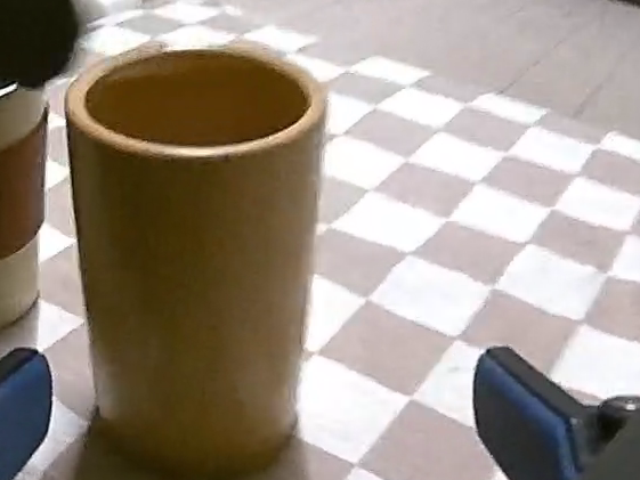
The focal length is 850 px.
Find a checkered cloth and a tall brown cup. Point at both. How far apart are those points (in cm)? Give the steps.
Checkered cloth: at (476, 221), depth: about 39.6 cm
Tall brown cup: at (165, 283), depth: about 22.2 cm
Gap across the image: about 12.4 cm
Depth gap = 39.6 - 22.2 = 17.4 cm
Total distance = sqrt(gap across the image^2 + depth gap^2) = sqrt(12.4^2 + 17.4^2) = 21.4 cm
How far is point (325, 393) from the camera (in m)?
0.30
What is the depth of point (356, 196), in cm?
41.0
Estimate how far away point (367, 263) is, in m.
0.36
